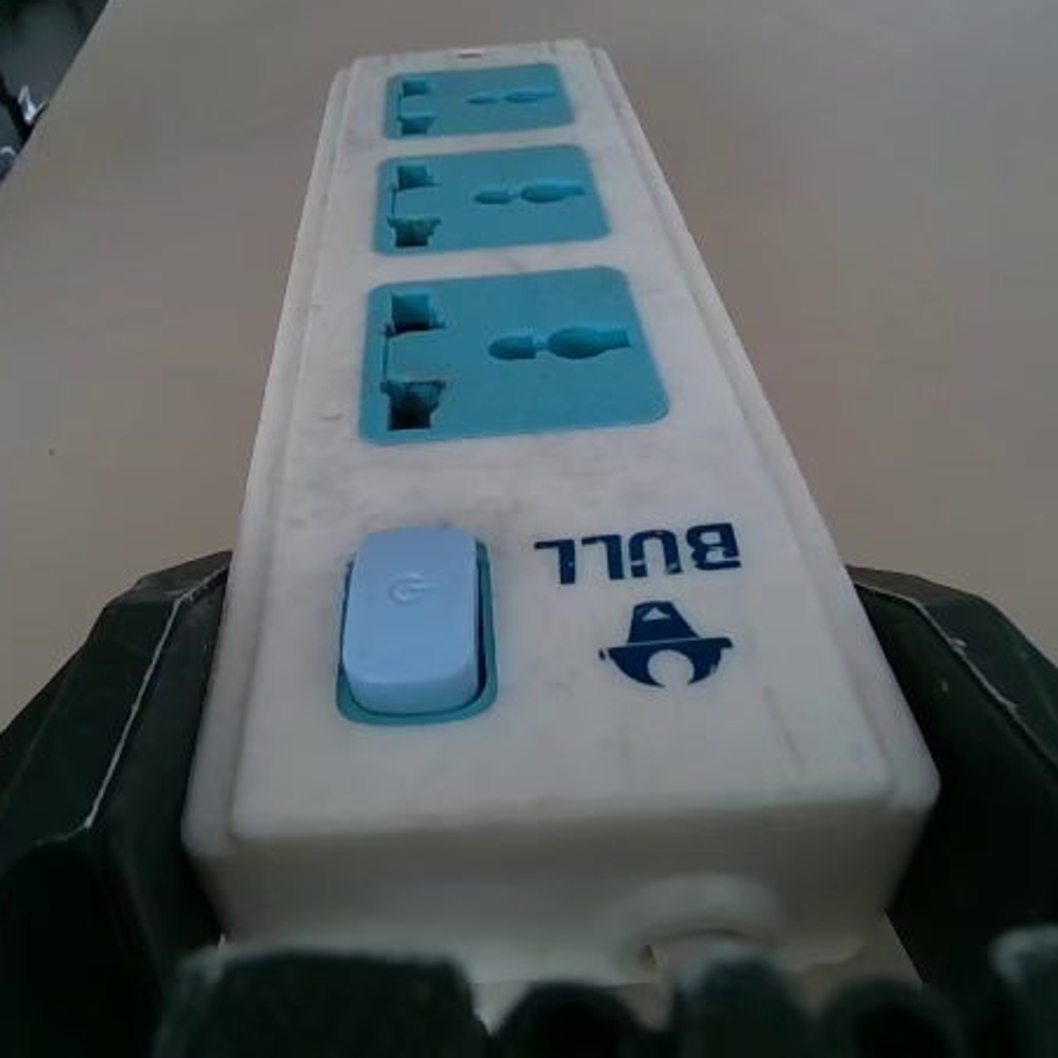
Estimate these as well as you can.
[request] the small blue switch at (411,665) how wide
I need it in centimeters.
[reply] about 1.0 cm
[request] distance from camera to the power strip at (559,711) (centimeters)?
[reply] about 7.0 cm
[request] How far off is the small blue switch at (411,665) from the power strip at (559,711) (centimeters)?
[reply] about 1.2 cm
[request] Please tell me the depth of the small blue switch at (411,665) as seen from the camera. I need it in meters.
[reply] about 0.070 m
